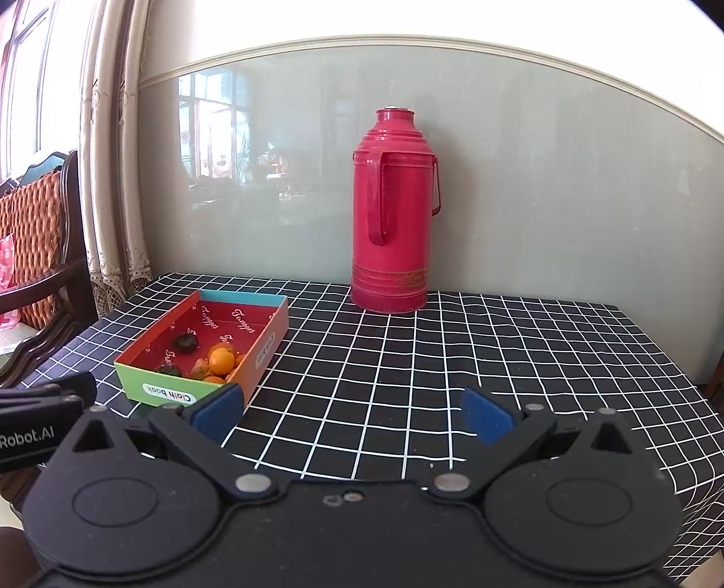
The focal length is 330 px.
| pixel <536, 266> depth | 654 mm |
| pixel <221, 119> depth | 645 mm |
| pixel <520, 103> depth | 529 mm |
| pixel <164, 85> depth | 621 mm |
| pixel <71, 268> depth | 659 mm |
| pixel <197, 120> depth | 654 mm |
